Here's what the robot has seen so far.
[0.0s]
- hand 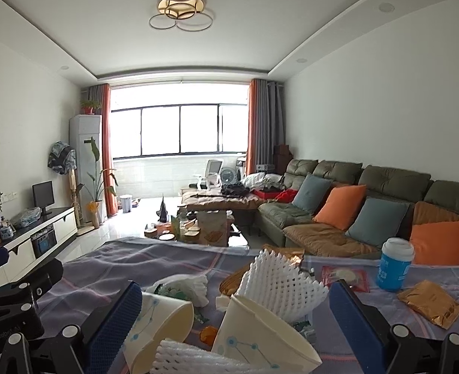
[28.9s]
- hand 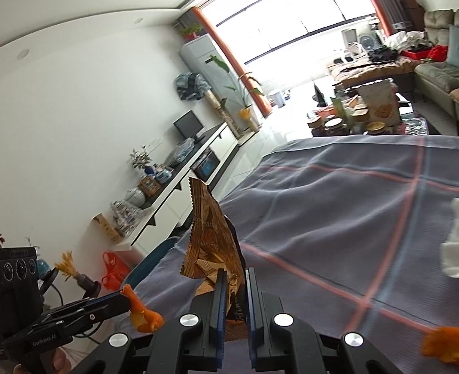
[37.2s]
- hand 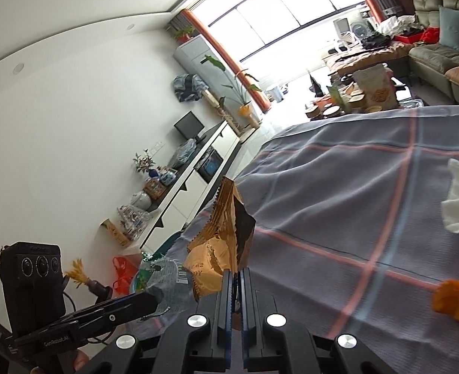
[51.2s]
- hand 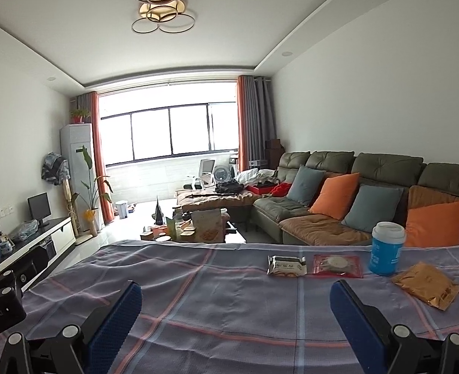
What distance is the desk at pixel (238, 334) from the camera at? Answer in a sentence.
The camera is separated from the desk at pixel (238, 334) by 0.21 m.

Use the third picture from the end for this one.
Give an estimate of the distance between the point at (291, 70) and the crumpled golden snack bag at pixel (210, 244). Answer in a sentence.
Between the point at (291, 70) and the crumpled golden snack bag at pixel (210, 244), the distance is 4.71 m.

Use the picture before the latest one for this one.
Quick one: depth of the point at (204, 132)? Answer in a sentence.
Seen from the camera, the point at (204, 132) lies at a depth of 2.97 m.

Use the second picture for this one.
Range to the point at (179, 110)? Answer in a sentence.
The point at (179, 110) is at a depth of 2.80 m.

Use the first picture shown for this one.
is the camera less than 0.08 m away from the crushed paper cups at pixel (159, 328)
no

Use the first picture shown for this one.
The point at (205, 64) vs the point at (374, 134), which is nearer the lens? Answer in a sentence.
Between the point at (205, 64) and the point at (374, 134), the one that comes first in depth is the point at (374, 134).

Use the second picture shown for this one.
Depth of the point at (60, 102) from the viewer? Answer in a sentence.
Measured from the camera, the point at (60, 102) is 1.61 m away.

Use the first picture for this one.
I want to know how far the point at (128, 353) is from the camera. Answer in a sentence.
From where the picture was taken, the point at (128, 353) is about 0.15 m away.

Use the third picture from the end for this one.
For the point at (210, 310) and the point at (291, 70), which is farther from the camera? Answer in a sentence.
When the point at (210, 310) and the point at (291, 70) are compared by camera distance, the farther is the point at (291, 70).

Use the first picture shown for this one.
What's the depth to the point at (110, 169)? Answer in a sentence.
The point at (110, 169) sits 3.32 m from the camera.

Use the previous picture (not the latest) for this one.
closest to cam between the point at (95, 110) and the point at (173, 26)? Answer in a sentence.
Comparing how far the point at (95, 110) and the point at (173, 26) are from the camera, the nearer is the point at (95, 110).

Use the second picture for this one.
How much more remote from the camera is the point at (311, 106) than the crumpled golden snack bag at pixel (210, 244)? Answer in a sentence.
The distance from the camera to the point at (311, 106) minus the distance to the crumpled golden snack bag at pixel (210, 244) comes out to 2.79 m.

